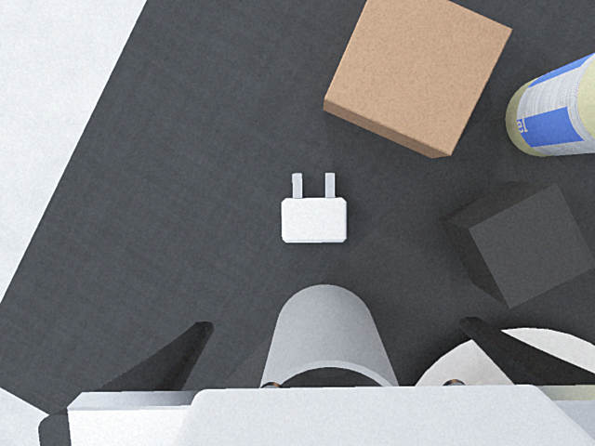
- From the camera, how far is the spot at pixel (101, 192)?
- 27.7 cm, roughly.
- does the plug located at (314, 215) exceed 50 cm in distance from the camera
- no
- Need depth of the mug located at (327, 341) from the camera.
- Somewhere near 18.3 cm.
- If I'm looking through this camera, how far away is the box located at (416, 72)?
- Looks like 22.0 cm.
- Can you tell how far the spot at pixel (216, 113) is from the camera?
- It's about 26.7 cm away.
- Depth reading at the spot at pixel (544, 50)?
- I'd estimate 25.2 cm.
- What's the depth of the spot at pixel (99, 43) in this frame?
- About 88.4 cm.
- How far does the spot at pixel (321, 125) lie from the point of view of this shot?
- That's 26.5 cm.
